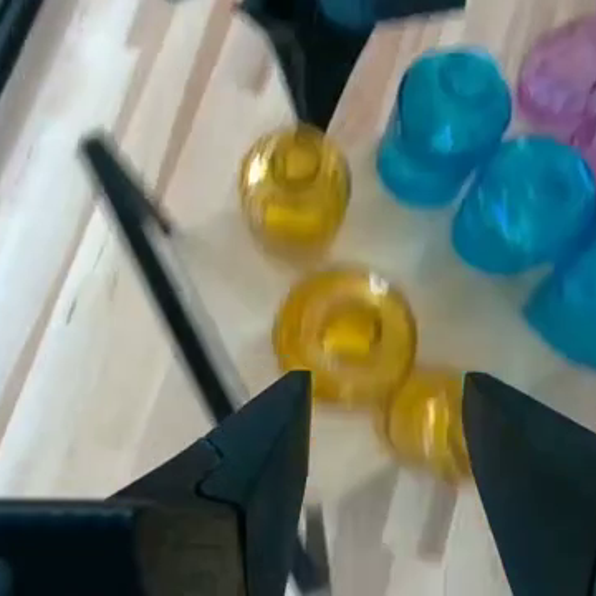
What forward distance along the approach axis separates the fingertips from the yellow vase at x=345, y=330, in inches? Still 5.5 inches.
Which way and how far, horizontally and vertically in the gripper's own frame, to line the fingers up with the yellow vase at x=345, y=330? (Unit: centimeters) The alignment correction needed for the yellow vase at x=345, y=330 in the gripper frame is 1.1 centimeters left and 4.5 centimeters down.
